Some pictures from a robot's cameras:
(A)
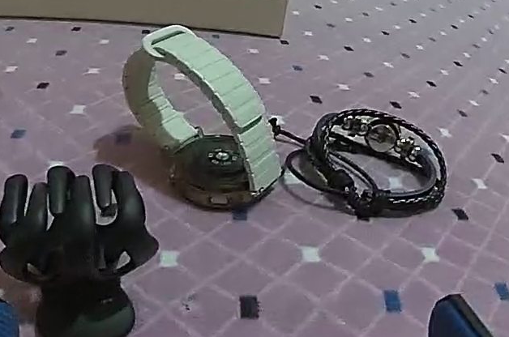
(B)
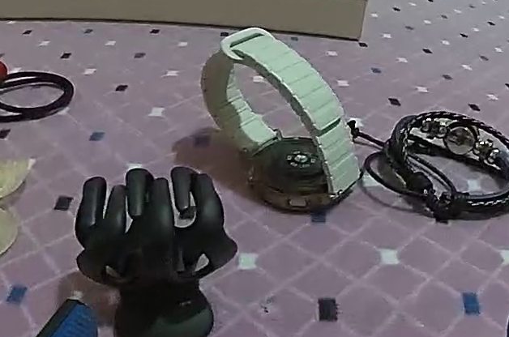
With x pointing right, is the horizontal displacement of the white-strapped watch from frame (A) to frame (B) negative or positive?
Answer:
Positive
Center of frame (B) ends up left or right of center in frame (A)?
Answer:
Left
